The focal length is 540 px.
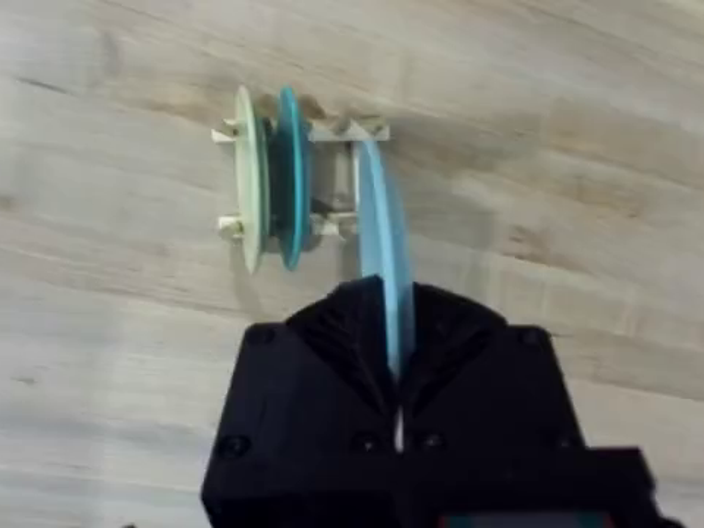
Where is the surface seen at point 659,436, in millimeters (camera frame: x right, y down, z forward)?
(280, 158, 472)

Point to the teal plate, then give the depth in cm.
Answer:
(289, 175), 30.3 cm

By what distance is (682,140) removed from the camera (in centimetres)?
42.8

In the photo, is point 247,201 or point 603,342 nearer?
point 247,201

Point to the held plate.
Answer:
(377, 251)

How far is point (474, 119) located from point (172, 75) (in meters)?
0.223

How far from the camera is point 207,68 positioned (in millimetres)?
387

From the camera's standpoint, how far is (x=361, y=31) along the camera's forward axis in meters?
0.392

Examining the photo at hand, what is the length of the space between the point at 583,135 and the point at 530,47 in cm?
8.2

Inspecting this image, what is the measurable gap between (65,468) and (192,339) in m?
0.138

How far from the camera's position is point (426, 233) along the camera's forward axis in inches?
16.58

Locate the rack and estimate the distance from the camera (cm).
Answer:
[342,175], 40.5 cm

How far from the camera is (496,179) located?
0.419 meters

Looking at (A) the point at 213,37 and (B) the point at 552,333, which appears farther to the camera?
(B) the point at 552,333

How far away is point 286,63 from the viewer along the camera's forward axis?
39.1 centimetres

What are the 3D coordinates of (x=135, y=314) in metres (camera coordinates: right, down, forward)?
(-0.160, 0.037, 0.412)

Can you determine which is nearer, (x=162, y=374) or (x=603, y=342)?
(x=162, y=374)

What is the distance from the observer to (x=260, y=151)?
0.291 metres

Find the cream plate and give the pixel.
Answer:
(247, 175)

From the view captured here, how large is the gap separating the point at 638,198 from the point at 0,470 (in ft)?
1.782

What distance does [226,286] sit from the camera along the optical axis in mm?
414
